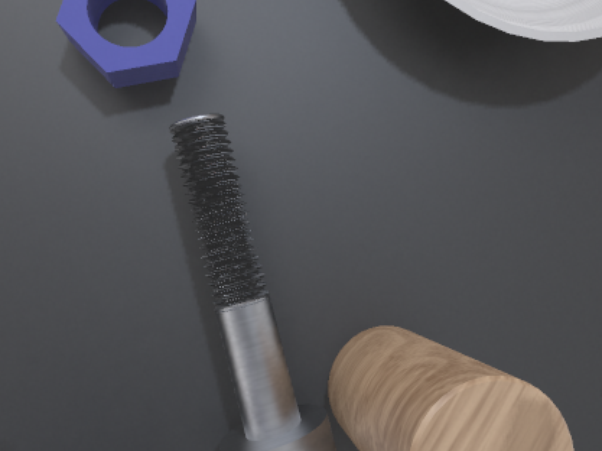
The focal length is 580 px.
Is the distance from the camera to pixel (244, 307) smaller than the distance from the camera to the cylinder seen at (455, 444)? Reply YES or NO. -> NO
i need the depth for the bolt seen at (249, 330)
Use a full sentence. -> The bolt seen at (249, 330) appears at a camera distance of 15.8 cm.
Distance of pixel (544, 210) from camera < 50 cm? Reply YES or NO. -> YES
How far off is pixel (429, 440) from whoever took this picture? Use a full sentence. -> The depth of pixel (429, 440) is 11.4 cm.
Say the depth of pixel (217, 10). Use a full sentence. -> The distance between the lens and pixel (217, 10) is 18.1 cm.
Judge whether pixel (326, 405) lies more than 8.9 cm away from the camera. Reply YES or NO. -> YES
